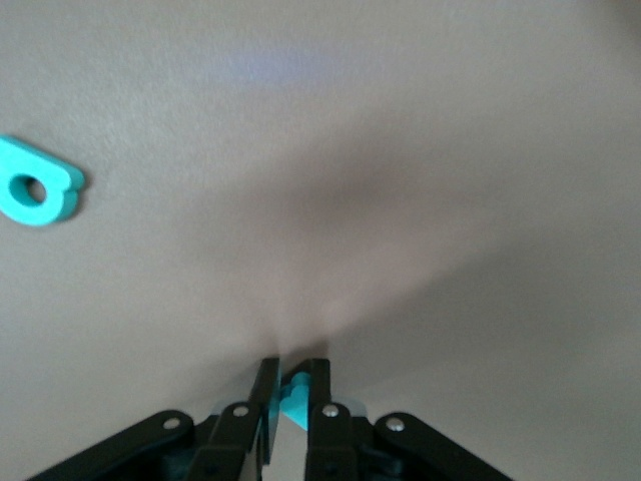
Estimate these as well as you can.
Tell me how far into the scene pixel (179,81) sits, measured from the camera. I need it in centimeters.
The depth is 13.4 centimeters.

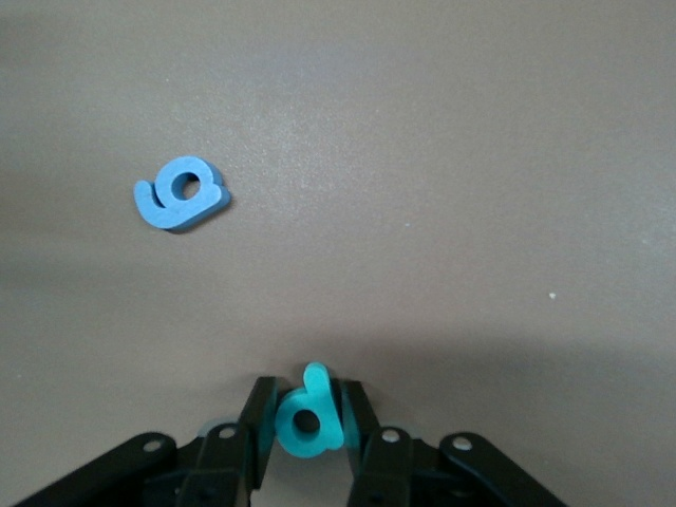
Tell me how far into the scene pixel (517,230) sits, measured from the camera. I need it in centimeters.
The depth is 15.4 centimeters.

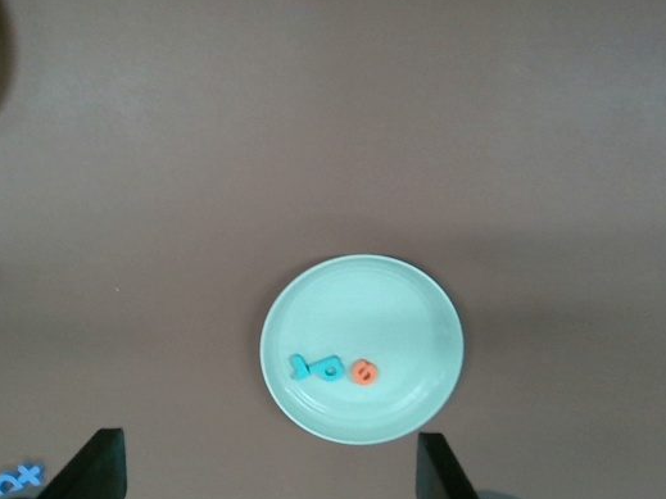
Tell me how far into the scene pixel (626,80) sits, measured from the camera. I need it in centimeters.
The depth is 46.9 centimeters.

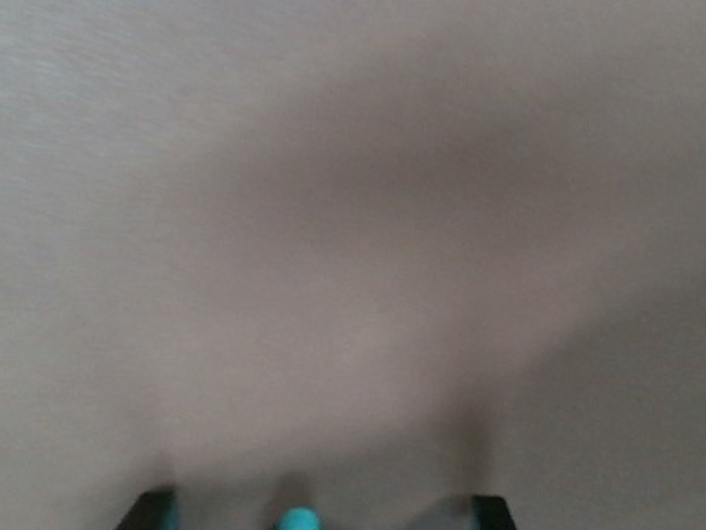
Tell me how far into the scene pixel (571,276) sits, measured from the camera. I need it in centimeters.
The depth is 14.6 centimeters.

